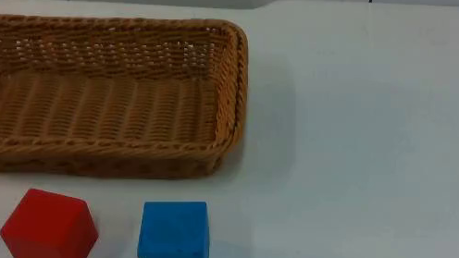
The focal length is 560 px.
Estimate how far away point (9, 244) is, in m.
0.437
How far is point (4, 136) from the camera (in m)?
0.544
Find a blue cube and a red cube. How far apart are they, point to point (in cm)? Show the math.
Blue cube: pixel (173, 243), depth: about 41.7 cm
Red cube: pixel (50, 234), depth: about 42.6 cm
Offset in the image plane: about 9.3 cm
Depth offset = 42.6 - 41.7 = 0.9 cm
Distance = sqrt(offset in the image plane^2 + depth offset^2) = sqrt(9.3^2 + 0.9^2) = 9.3 cm
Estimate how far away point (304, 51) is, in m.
0.659
